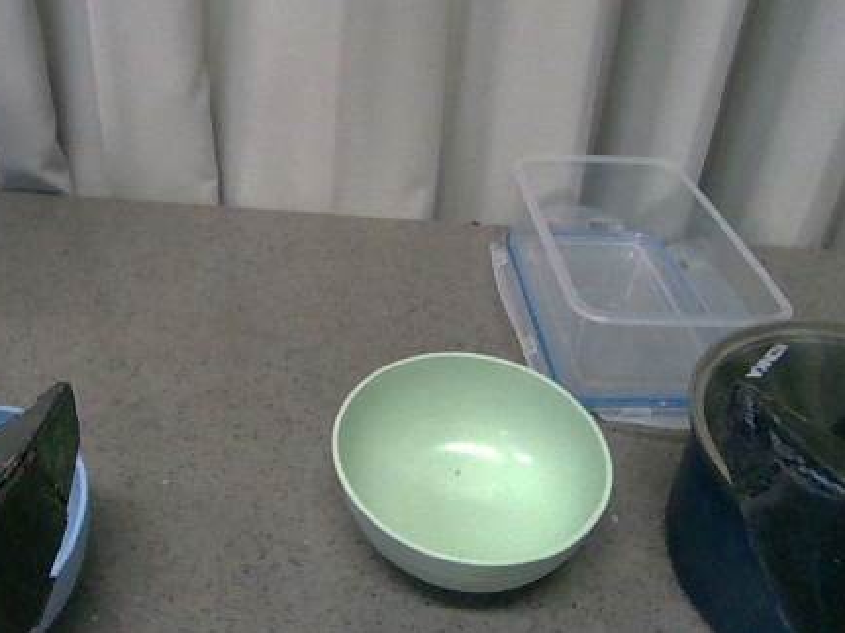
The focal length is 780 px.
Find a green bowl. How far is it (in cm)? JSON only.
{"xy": [473, 467], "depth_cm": 43.2}
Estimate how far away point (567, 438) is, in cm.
40.7
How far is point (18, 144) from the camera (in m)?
0.680
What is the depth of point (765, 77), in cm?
60.8
